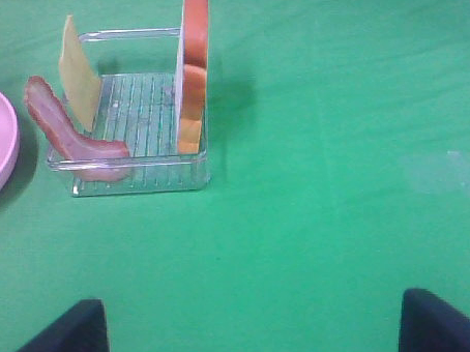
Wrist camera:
Q1. If the gripper's shell got scuffed by the cheese slice at (83, 85), which side, left or right in the camera's view, would the scuff least likely be on?
A1. right

Q2. Is a small rightward camera yaw a good way to centre the green cloth at (386, 162)?
A2. yes

Q3. Treated as a south-up map, would the bacon strip at (71, 144) lie to the south of the cheese slice at (83, 85)?
A3. no

Q4. Cropping slivers off the image's lower edge, which object is lost sooner, the cheese slice at (83, 85) or the bacon strip at (71, 144)?
A4. the bacon strip

